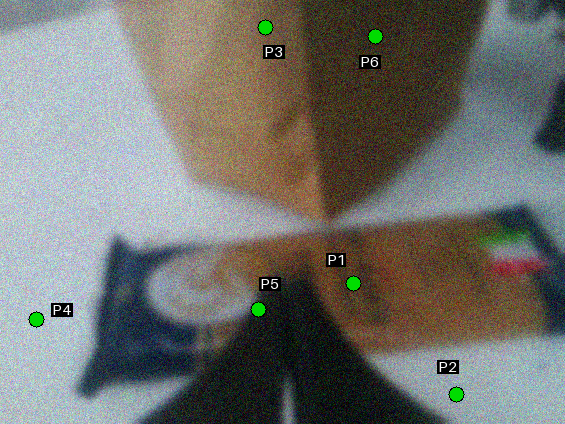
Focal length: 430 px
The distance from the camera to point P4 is 268 mm.
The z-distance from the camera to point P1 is 252 mm.
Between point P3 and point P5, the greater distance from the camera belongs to point P3.
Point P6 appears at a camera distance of 236 mm.
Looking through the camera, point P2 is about 226 mm away.
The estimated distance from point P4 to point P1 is 193 mm.
